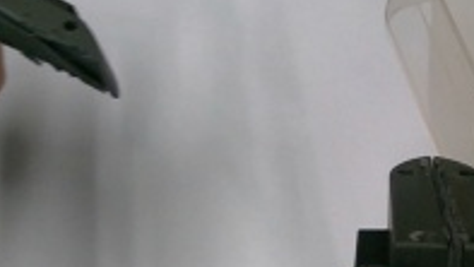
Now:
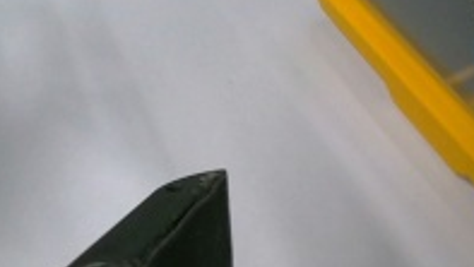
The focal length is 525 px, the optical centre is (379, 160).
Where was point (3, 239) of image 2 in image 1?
out of view
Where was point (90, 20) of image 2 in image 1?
[271, 33]
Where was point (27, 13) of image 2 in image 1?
[206, 7]
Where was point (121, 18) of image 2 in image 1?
[306, 39]
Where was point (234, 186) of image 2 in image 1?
out of view
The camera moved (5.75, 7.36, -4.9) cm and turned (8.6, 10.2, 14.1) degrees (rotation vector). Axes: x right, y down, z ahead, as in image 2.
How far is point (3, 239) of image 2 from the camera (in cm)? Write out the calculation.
Same point in image 1: out of view, so can't triangulate
Depth ≈ 21.7 cm
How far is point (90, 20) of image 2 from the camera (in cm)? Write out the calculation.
Same point in image 1: (271, 33)
Lens distortion: small
Corrected for the turn = (271, 33) rotated by (-8.6, -10.2, -14.1) degrees = (153, 151)
Parallax in y = 151 - 20 = 131 px
Pixels from centre = 151 - 160 = -9 px
Depth = (focal length * move down - pixels from centre * move ahead) / parallax = (525 * 7.36 - (-9) * (-4.9)) / 131 = (3864 - 44.1) / 131 = 3819.9 / 131 = 29.2 cm
